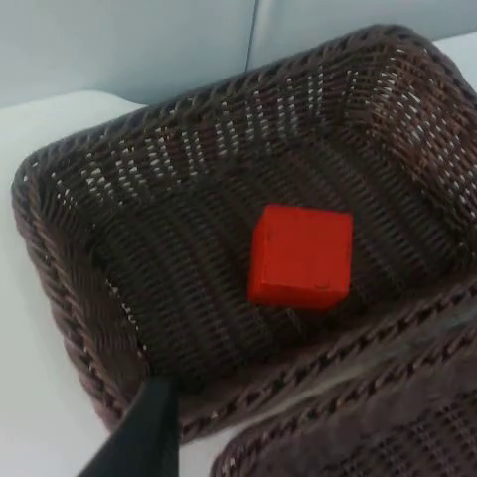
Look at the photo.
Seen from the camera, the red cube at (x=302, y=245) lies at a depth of 343 millimetres.
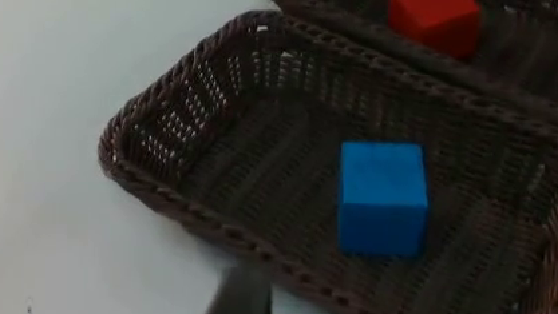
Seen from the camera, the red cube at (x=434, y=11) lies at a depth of 596 millimetres.
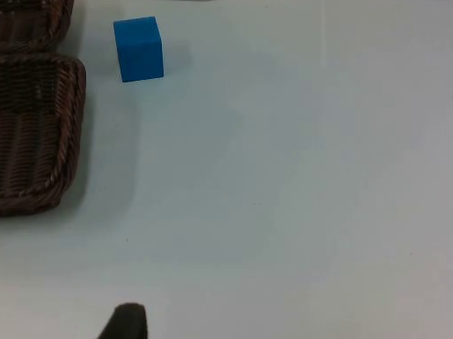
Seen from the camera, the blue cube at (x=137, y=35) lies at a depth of 589 millimetres.
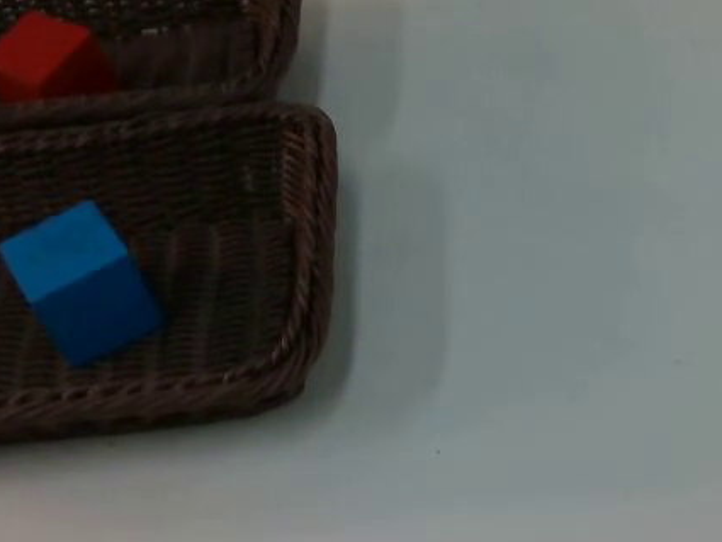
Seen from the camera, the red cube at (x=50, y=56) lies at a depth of 595 millimetres.
